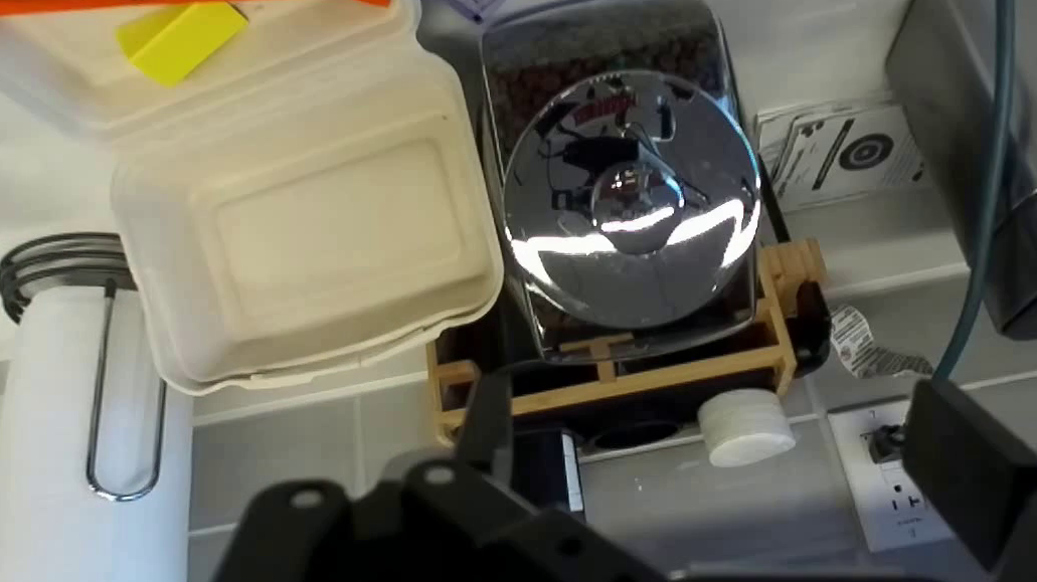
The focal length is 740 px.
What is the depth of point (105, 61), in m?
0.419
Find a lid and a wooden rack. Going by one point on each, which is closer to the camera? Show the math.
Lid: pixel (632, 203), depth ≈ 35.8 cm
Wooden rack: pixel (623, 388), depth ≈ 50.9 cm
Compare the depths: 35.8 < 50.9
Closer to the camera: lid
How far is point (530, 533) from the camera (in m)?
0.092
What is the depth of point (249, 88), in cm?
42.2
